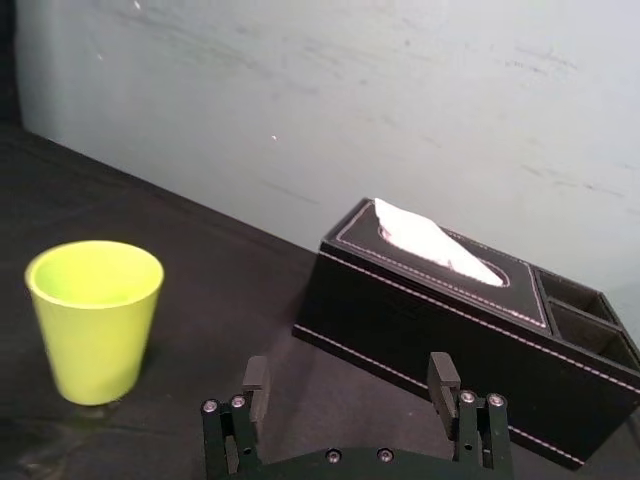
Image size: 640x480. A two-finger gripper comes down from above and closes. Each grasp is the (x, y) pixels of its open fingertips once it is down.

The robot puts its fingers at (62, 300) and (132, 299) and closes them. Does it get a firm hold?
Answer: No

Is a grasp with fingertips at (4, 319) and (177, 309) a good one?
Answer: Yes

